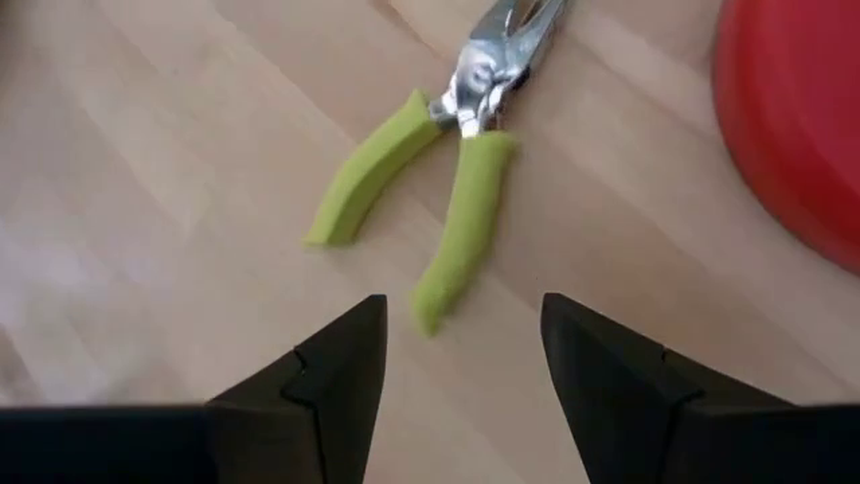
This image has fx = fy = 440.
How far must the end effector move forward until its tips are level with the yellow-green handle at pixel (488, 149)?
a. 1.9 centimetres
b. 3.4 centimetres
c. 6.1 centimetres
c.
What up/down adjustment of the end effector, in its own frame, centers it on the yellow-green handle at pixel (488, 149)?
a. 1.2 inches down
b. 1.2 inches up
b.
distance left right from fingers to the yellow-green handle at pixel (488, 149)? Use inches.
0.4 inches to the right
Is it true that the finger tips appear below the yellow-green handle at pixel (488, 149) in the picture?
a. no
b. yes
b.
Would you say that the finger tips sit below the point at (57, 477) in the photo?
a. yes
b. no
b.
